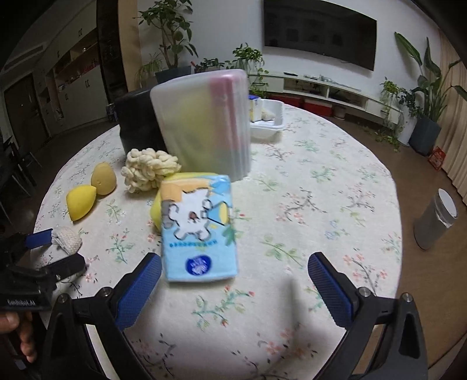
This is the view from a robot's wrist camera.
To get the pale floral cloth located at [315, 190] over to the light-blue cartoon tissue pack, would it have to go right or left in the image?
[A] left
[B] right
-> [A]
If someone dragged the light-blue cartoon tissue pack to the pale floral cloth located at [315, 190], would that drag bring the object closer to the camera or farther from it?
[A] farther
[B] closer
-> [A]
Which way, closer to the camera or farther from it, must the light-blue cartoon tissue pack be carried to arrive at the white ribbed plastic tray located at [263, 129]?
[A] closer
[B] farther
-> [B]
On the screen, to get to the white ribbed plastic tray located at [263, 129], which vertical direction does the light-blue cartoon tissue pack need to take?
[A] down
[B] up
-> [B]
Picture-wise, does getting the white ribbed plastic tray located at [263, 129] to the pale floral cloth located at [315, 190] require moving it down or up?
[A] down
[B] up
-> [A]
